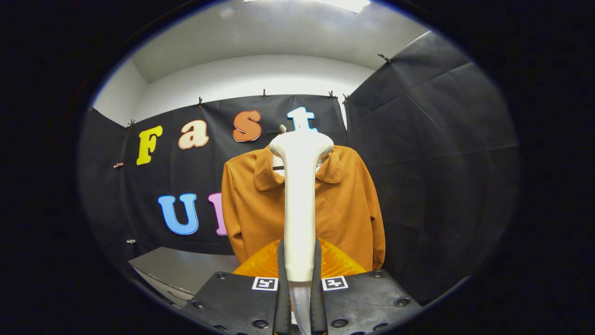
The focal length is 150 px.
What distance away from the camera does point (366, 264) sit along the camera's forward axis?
1.166 ft

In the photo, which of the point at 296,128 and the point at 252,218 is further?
the point at 296,128

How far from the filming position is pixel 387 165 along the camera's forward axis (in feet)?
2.60

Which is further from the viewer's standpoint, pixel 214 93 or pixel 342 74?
pixel 342 74

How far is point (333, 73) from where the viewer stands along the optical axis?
138.2cm

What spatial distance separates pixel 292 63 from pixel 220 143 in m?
1.27

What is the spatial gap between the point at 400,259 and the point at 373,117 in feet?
3.43

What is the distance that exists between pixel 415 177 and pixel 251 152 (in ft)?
2.35

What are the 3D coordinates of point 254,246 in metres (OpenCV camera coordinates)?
(-0.119, 0.213, 0.336)

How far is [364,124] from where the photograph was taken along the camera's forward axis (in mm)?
1004

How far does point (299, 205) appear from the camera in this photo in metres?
0.13

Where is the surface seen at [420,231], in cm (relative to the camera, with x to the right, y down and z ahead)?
(57.2, 32.0, 50.7)

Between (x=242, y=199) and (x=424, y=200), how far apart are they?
734 mm

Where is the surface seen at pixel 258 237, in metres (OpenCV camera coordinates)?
(-0.107, 0.186, 0.346)

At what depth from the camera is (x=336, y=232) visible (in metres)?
0.38

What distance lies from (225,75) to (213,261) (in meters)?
1.60

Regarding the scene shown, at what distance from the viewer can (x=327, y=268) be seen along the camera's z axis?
0.264 ft

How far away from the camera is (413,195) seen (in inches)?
23.30

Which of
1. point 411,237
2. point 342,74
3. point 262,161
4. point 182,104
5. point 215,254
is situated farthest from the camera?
point 342,74

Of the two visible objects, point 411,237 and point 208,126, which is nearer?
point 411,237

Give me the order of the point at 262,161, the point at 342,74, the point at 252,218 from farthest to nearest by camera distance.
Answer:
the point at 342,74
the point at 262,161
the point at 252,218

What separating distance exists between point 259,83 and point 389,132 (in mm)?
1134

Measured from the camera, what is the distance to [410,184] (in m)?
0.61
